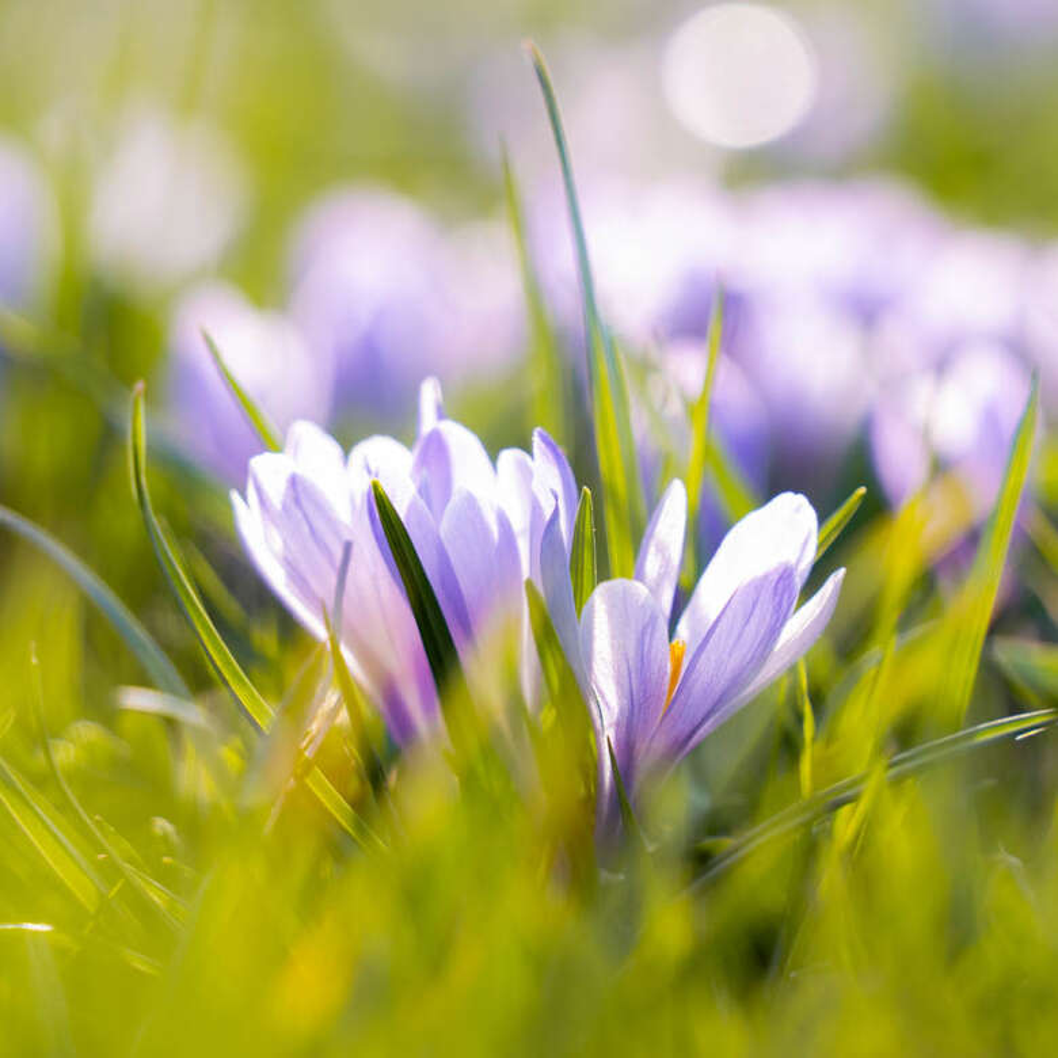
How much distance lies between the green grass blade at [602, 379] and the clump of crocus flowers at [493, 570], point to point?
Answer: about 5.6 cm
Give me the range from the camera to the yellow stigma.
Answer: about 33.5 cm
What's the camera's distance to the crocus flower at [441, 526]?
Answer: about 32.4 cm
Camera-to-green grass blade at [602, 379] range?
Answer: about 36.8 cm
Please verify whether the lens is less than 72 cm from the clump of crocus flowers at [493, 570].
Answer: yes
